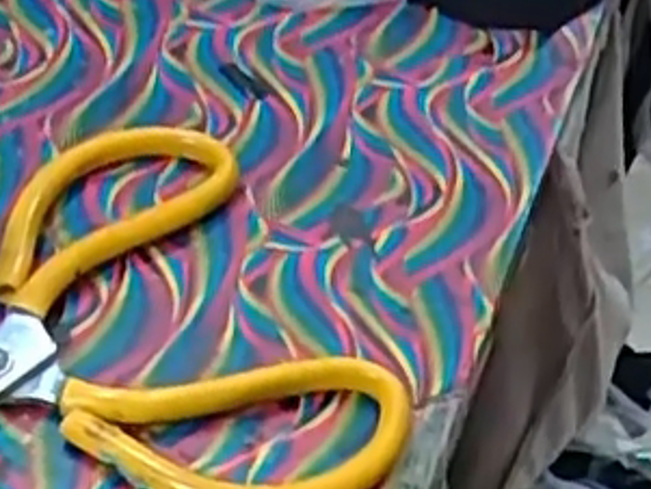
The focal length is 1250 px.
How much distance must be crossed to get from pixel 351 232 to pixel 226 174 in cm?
4.9

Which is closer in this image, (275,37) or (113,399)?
(113,399)

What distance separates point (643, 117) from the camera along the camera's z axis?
33.01 inches

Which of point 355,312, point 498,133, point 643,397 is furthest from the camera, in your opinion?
point 643,397

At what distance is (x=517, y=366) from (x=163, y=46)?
9.32 inches

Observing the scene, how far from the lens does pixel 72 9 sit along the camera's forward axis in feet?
1.65

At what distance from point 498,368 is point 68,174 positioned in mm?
261

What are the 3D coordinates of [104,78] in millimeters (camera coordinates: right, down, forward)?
(-85, -64, 479)

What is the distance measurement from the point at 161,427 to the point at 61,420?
29 millimetres

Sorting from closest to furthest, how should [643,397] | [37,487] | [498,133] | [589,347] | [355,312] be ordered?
[37,487]
[355,312]
[498,133]
[589,347]
[643,397]

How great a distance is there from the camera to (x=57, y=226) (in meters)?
0.42

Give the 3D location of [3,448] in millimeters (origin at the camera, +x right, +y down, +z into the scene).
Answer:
(-92, 58, 355)

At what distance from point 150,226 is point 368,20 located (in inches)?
6.05

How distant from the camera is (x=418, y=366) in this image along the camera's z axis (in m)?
0.39

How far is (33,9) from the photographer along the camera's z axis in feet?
1.65

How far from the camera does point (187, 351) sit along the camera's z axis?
383 millimetres

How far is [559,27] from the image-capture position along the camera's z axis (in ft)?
1.73

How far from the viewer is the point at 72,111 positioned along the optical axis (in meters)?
0.46

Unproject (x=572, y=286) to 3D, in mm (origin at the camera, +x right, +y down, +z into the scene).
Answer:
(111, 19, 565)

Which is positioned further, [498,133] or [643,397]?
[643,397]

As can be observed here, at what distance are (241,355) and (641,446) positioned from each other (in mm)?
916

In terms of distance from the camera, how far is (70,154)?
43.3cm

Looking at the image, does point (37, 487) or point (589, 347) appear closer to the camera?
point (37, 487)
